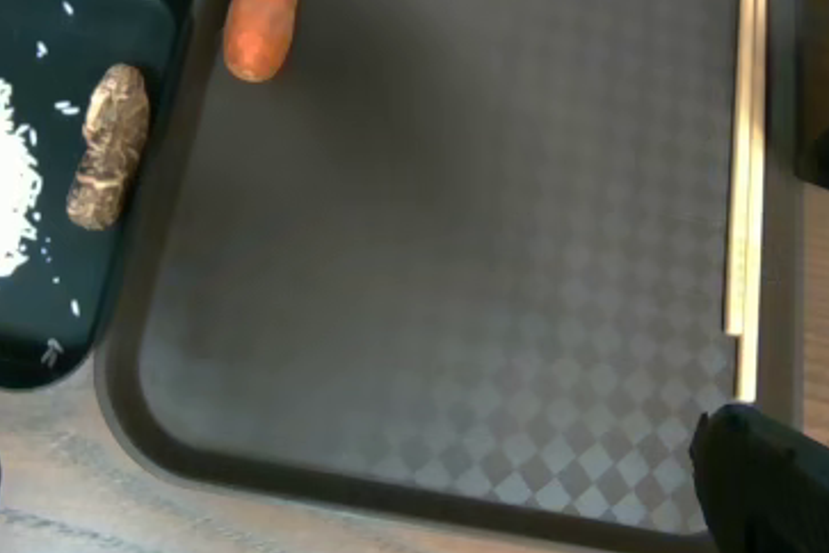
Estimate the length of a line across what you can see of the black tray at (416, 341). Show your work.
Real size ≈ 30.0 cm
Edge pixels: (197, 89), (798, 188)
Apparent size = √((798 − 197)² + (188 − 89)²) = 609 px
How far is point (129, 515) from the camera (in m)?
0.279
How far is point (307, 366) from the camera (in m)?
0.306
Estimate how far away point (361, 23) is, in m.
0.351
